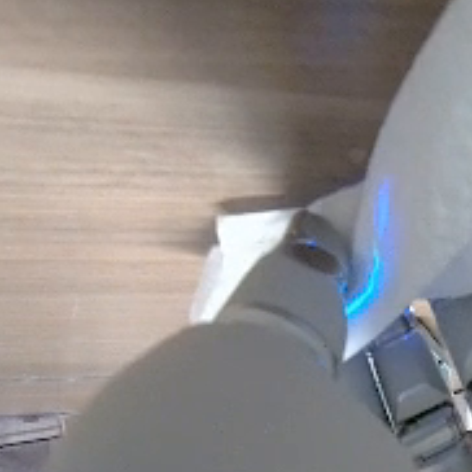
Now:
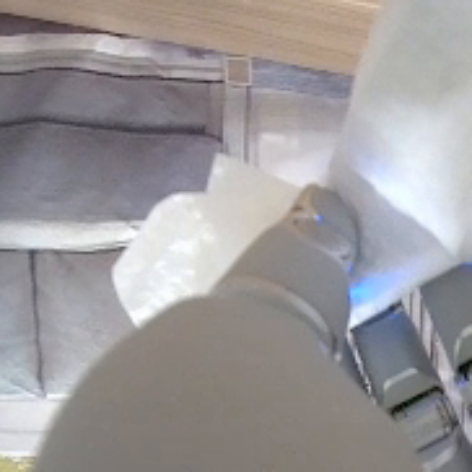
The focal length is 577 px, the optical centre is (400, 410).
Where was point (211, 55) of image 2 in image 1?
[48, 416]
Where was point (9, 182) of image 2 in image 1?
out of view
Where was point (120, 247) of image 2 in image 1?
out of view
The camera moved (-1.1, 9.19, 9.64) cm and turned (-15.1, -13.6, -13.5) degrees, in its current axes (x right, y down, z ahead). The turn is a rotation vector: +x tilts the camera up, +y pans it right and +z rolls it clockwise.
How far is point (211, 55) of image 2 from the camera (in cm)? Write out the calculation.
In image 1: (48, 416)
Lens distortion: small, but non-square pixels can throw off triangulation
Depth ≈ 60.4 cm
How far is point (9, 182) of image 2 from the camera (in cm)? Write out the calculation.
In image 1: out of view, so can't triangulate
Depth ≈ 61.5 cm
